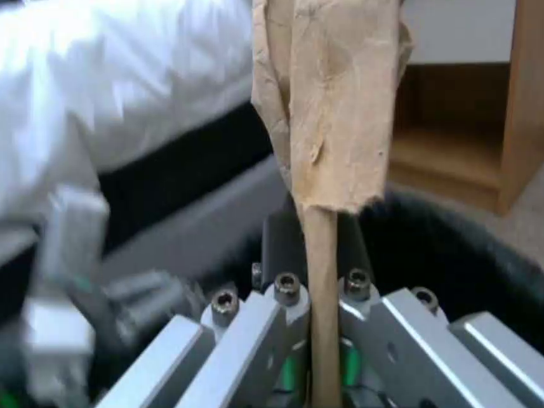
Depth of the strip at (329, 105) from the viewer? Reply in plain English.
Estimated at 96 mm.
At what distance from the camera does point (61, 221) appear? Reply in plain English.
Somewhere near 184 mm.
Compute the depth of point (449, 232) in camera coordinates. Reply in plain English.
The camera is 197 mm from point (449, 232).
